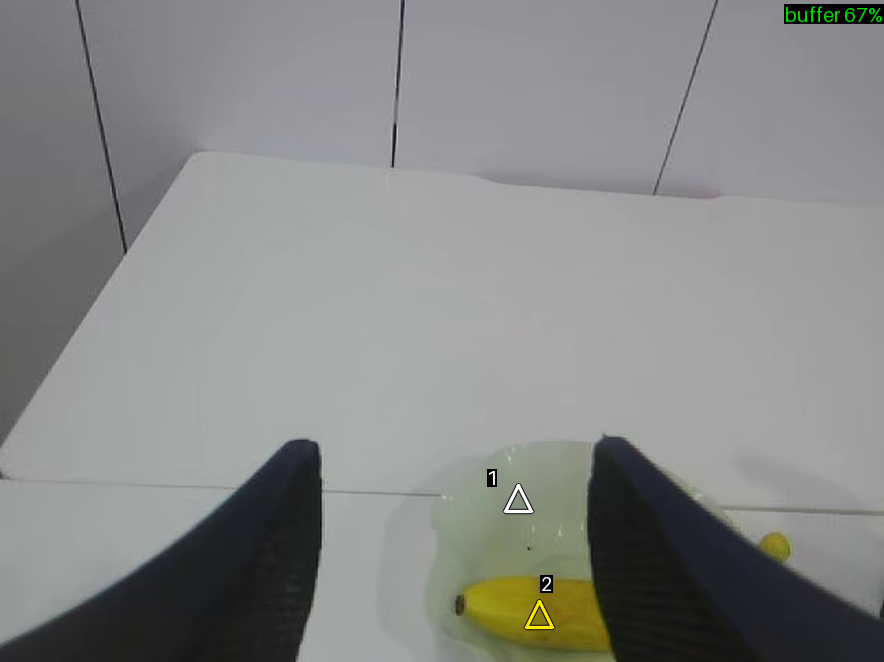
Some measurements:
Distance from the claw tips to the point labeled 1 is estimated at 38.0 cm.
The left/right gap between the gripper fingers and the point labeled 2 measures 5.3 cm right.
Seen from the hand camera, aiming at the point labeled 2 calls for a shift down.
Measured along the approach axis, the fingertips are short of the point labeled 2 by 21.2 cm.
